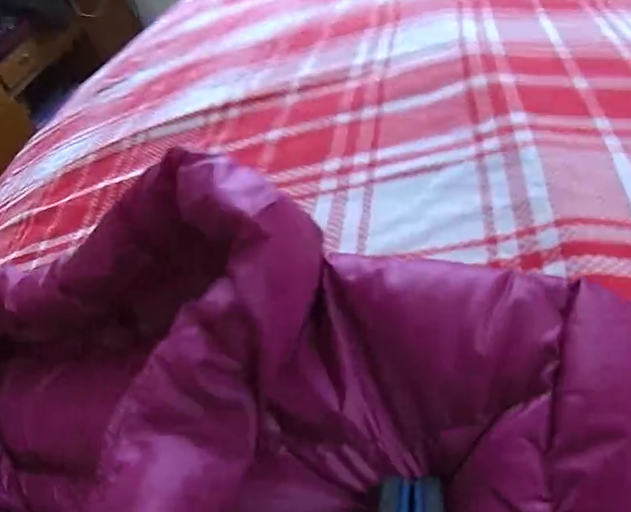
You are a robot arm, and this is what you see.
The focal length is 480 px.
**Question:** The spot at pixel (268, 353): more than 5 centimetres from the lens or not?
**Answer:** yes

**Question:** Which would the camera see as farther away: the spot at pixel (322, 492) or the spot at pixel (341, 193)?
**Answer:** the spot at pixel (341, 193)

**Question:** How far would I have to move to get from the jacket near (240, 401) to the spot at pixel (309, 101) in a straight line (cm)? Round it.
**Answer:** 21 centimetres

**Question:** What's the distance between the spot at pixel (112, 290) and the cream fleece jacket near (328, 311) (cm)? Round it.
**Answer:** I can't answer that: there isn't a cream fleece jacket in the photo.

